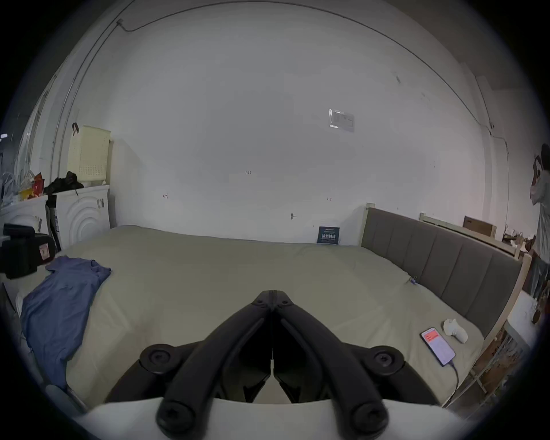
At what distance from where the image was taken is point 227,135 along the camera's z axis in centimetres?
100.6

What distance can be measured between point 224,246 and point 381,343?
35.23 inches

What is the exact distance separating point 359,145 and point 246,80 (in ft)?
3.318

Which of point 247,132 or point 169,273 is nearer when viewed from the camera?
point 169,273

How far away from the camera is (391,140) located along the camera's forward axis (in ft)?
3.608

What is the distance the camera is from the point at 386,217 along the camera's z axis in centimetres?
89.9

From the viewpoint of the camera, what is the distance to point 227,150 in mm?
1030

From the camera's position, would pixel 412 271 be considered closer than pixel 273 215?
Yes

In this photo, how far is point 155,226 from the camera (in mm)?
1086

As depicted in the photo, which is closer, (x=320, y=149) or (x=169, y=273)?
(x=169, y=273)

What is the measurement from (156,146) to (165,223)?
620 millimetres

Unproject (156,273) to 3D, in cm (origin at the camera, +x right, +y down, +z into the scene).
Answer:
(-49.2, 21.8, 53.4)

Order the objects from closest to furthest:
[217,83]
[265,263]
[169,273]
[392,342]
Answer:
[392,342]
[169,273]
[265,263]
[217,83]

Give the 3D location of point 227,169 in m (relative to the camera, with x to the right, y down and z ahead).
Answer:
(-0.332, -0.355, 1.058)

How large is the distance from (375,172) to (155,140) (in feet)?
5.927

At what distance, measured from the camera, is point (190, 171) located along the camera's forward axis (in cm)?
103.3

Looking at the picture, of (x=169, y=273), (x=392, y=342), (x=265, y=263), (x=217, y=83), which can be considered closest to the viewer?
(x=392, y=342)

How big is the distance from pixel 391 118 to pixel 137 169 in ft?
7.429

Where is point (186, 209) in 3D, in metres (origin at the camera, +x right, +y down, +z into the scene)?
(-0.651, -0.081, 1.088)

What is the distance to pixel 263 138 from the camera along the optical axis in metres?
1.035

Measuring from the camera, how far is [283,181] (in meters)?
1.111

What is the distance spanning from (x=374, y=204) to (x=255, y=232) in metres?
0.954

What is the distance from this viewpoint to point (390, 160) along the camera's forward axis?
1139 mm
